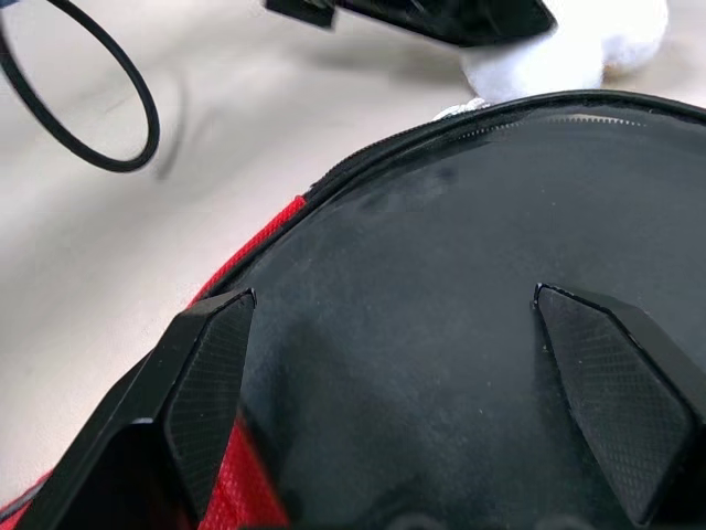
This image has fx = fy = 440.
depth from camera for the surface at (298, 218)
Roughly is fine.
13 cm

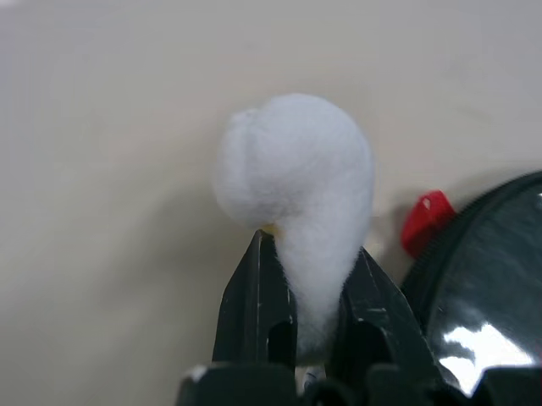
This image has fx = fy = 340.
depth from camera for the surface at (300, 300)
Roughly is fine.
7 cm

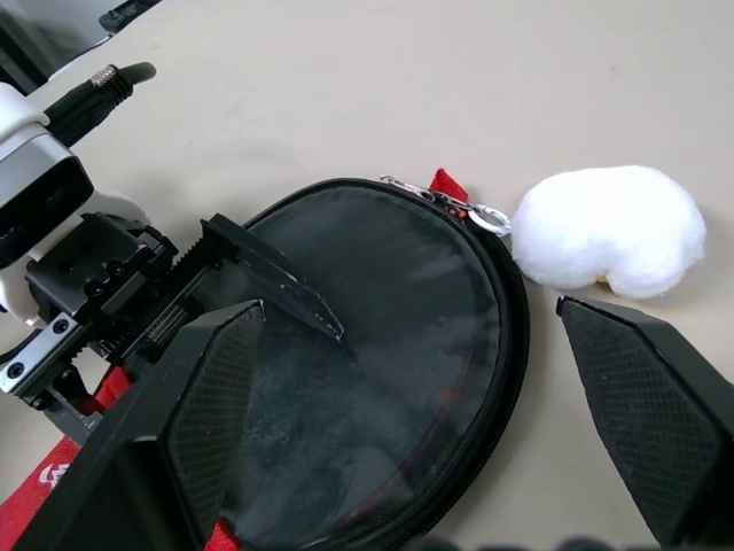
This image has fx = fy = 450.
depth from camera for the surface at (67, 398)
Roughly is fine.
16 cm

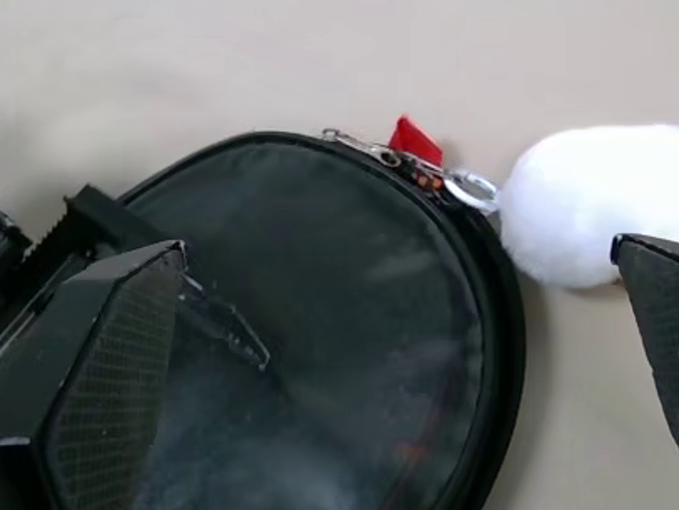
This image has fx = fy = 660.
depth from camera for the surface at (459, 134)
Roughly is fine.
25 cm

